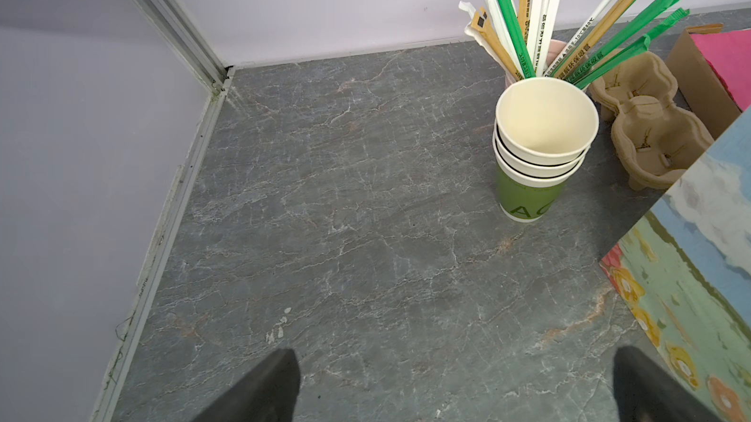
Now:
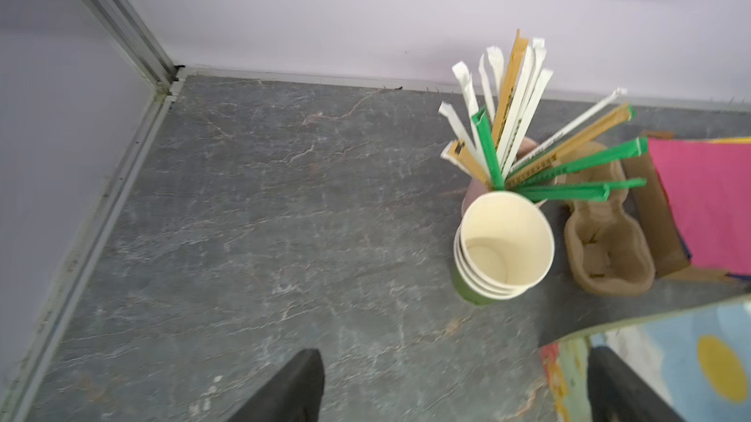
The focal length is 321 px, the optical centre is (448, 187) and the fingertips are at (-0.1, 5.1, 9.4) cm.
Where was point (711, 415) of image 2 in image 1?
out of view
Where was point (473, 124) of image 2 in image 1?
out of view
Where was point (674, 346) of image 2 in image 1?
out of view
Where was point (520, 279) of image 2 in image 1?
[567, 148]
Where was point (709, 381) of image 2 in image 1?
out of view
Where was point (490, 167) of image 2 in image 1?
[520, 58]
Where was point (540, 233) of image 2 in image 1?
[581, 105]
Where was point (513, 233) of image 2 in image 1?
[552, 114]
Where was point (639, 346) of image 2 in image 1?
[709, 180]
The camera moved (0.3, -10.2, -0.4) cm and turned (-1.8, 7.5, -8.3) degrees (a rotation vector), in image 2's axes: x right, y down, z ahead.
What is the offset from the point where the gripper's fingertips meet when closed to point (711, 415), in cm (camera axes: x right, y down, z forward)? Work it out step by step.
In image 1: out of view, so can't triangulate
Depth ≈ 17.9 cm
Right of the camera ≈ 14.7 cm
Down from the camera ≈ 11.9 cm
Offset = (right, down, depth) − fingertips = (14.7, 11.9, 17.9) − (-0.1, 5.1, 9.4) = (14.8, 6.8, 8.5) cm
Between the fingers? no
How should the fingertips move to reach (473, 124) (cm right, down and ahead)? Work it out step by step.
In image 1: out of view, so can't triangulate
Depth ≈ 25.4 cm
Right of the camera ≈ 2.0 cm
Down from the camera ≈ -4.7 cm
Offset = (right, down, depth) − fingertips = (2.0, -4.7, 25.4) − (-0.1, 5.1, 9.4) = (2.1, -9.8, 16.0) cm
Between the fingers? no
